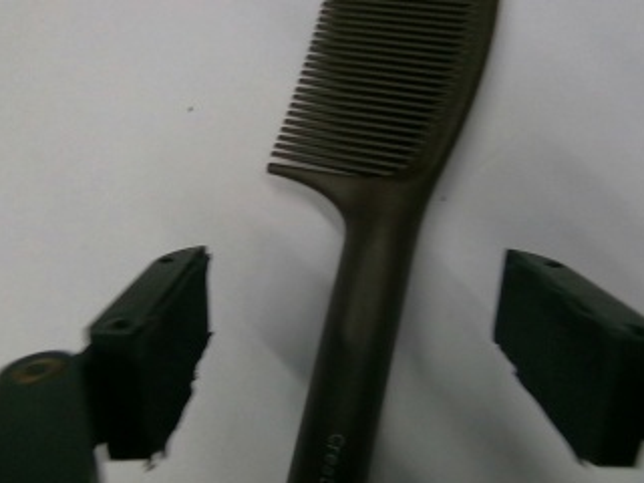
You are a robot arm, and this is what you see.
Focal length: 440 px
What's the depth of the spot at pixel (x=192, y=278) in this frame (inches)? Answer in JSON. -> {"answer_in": 3.2}
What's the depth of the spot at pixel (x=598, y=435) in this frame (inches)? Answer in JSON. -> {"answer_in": 2.6}
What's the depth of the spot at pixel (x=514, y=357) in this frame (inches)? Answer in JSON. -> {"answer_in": 3.5}
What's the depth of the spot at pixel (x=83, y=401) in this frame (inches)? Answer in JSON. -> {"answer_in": 2.1}
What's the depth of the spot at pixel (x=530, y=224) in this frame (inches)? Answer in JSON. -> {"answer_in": 4.9}
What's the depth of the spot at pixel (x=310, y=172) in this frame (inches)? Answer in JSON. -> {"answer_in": 5.0}
